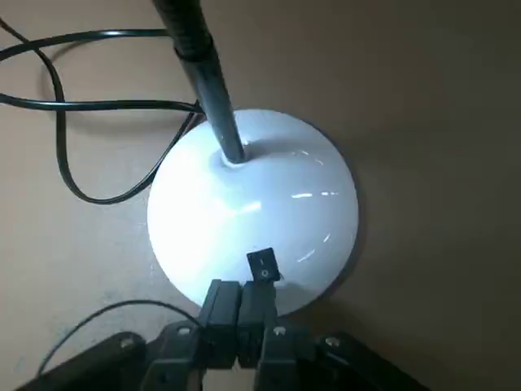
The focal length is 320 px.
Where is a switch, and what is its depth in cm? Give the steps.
Pixel: (264, 265)
Endpoints: (251, 270), (276, 263)
Span in pixels = √((276 - 251)² + (270 - 263)²) = 26 px
Physical span ≈ 1.5 cm
Distance from the camera = focal length · physical span / span in pixels = 320 · 1.5 / 26 = 18.5 cm
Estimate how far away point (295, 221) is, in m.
0.20
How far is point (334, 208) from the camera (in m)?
0.20
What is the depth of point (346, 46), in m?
0.23
